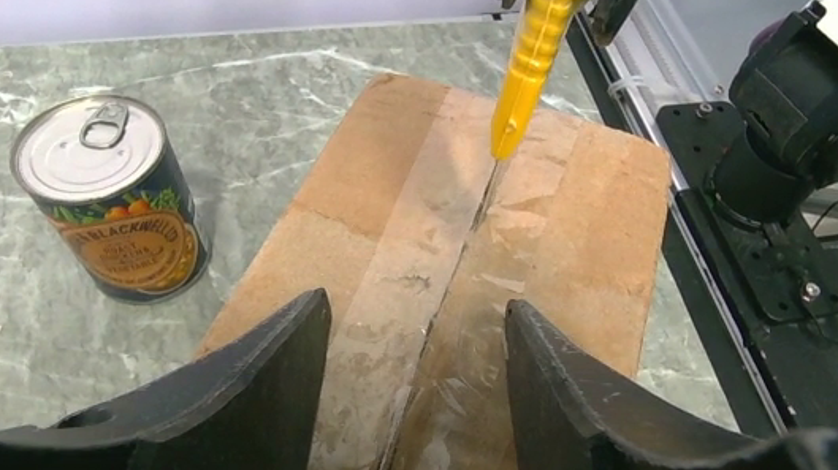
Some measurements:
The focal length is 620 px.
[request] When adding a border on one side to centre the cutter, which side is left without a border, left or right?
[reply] left
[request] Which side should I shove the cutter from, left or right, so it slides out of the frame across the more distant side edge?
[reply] right
